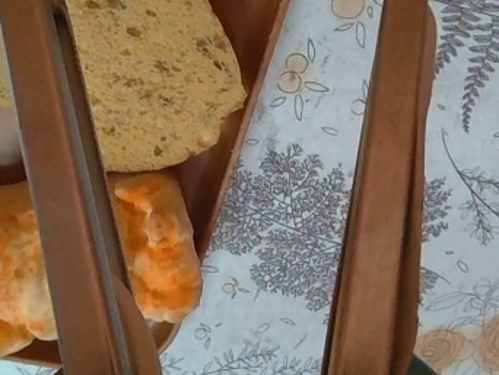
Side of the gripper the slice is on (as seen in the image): left
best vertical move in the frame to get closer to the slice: up
